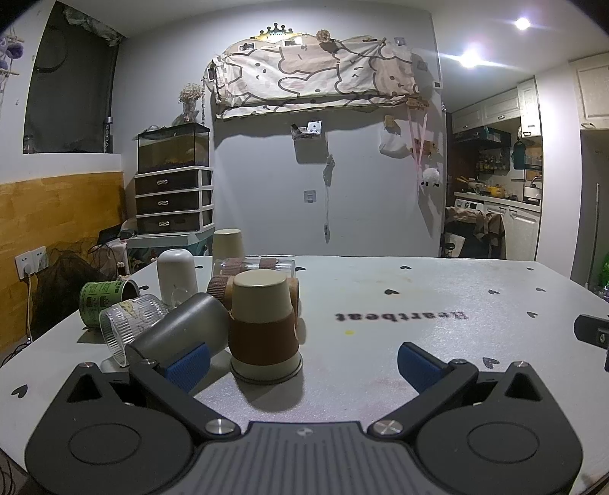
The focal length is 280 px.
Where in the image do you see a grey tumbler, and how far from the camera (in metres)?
(183,331), 0.273 metres

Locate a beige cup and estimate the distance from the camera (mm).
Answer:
(228, 244), 540 mm

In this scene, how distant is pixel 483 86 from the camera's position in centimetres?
176.4

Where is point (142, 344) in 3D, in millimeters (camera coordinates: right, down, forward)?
(-157, 65, 239)

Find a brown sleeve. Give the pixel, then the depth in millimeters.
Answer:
(263,328), 273 millimeters

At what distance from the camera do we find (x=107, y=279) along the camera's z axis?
971mm

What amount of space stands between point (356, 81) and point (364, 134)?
0.887 ft

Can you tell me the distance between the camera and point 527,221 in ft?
5.69

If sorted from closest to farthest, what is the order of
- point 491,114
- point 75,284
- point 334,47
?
point 75,284
point 334,47
point 491,114

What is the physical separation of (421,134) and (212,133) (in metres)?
1.01

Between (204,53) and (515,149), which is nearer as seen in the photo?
(204,53)

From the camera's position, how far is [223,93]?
3.568ft

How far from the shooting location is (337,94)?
109.4 cm

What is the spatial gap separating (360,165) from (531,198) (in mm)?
1650

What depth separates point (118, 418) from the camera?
0.178 feet

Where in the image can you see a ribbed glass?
(129, 324)

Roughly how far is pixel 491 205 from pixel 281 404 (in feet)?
9.43

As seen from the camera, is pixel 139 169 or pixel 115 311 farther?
pixel 139 169

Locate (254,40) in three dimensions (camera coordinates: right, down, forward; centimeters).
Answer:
(-24.8, -118.7, 103.9)

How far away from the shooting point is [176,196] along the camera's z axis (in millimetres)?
1103

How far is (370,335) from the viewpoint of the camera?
37.7 cm

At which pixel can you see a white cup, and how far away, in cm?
[177,276], 39.7 cm

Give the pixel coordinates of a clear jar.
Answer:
(255,267)
